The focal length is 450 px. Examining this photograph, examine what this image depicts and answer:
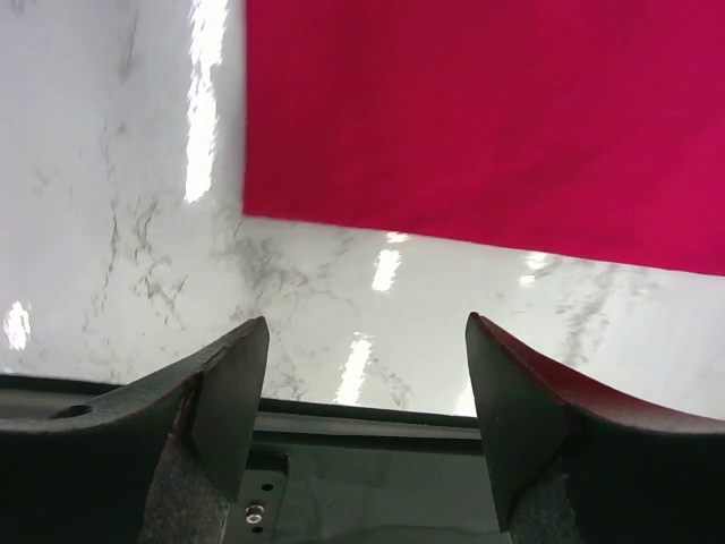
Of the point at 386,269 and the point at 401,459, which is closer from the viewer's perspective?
the point at 386,269

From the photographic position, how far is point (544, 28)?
0.498 feet

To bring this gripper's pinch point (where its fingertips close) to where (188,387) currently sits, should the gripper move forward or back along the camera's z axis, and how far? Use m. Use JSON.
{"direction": "back", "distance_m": 0.061}

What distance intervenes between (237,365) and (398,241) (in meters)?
0.094

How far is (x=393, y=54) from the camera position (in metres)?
0.150

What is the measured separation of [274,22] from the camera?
0.141 m

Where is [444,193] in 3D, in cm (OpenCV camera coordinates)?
(3.1, -3.2, 17.8)

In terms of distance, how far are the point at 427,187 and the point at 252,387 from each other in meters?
0.100

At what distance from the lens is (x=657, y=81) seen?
0.544 feet

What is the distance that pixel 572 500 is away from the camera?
0.071 meters

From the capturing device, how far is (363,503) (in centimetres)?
27.2

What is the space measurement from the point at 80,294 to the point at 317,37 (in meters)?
0.138

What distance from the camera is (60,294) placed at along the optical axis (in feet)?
0.589

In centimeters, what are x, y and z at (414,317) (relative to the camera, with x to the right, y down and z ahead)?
(2.1, 2.1, 21.0)

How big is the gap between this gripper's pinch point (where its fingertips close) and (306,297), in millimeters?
54

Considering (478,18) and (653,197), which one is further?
(653,197)

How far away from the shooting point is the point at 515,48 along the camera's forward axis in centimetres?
15.4

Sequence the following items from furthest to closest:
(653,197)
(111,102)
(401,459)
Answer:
(401,459) > (653,197) > (111,102)

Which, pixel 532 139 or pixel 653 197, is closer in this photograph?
pixel 532 139

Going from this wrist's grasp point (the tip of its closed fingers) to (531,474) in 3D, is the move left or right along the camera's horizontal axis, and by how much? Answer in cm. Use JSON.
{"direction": "right", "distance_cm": 3.5}

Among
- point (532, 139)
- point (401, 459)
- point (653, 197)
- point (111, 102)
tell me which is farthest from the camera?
point (401, 459)

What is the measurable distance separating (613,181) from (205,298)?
18.0 centimetres

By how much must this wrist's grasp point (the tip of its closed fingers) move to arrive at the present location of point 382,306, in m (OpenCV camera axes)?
(0.008, -0.004, 0.055)

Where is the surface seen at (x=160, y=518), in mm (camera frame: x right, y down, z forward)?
(-35, 42, 74)

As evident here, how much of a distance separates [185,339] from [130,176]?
0.076 metres

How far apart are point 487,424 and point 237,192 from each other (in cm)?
11.9

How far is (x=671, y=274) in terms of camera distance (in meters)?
0.217
